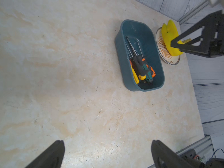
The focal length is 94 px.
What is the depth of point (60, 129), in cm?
24.2
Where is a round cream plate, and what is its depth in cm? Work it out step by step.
Position in the image: (171, 60)
Edges: (155, 34), (175, 64)
Size in pixels = √((175 − 155)² + (64 − 34)²) = 36 px
Physical size ≈ 18.6 cm
Distance from the camera = focal length × physical size / size in pixels = 94 × 18.6 / 36 = 48.6 cm
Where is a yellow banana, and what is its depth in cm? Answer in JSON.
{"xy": [169, 36], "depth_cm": 45.7}
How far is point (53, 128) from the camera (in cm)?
23.6
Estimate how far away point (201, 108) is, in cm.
58.8
